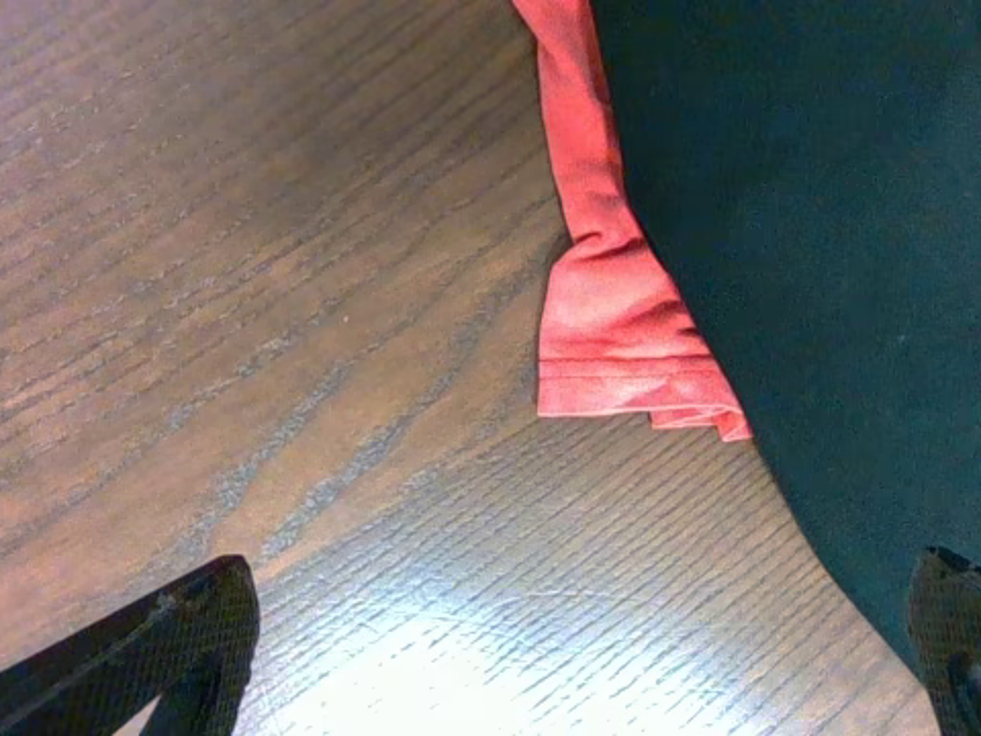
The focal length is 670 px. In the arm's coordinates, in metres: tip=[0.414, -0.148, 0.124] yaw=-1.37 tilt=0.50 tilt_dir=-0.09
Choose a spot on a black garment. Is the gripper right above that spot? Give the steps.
Black garment: at (910, 266)
Going straight down, the gripper lands at: (519, 486)
Offset right in the picture ≈ 0.139 m
Offset up in the picture ≈ 0.078 m
Picture right, in the arm's axes = (cos(yaw), sin(yaw)) = (cos(-1.37), sin(-1.37)) = (0.199, -0.980)
Picture up, in the arm's axes = (-sin(yaw), cos(yaw)) = (0.980, 0.199)
Move = offset right × picture right + offset up × picture up = 0.139 × (0.199, -0.980) + 0.078 × (0.980, 0.199) = (0.104, -0.121) m
Target = tip + move = (0.414, -0.148) + (0.104, -0.121) = (0.518, -0.269) m
Distance to move = √(0.104² + (-0.121)²) = 0.160 m
Lined up (within 0.02 m)? 0.160 ≥ 0.02, so no
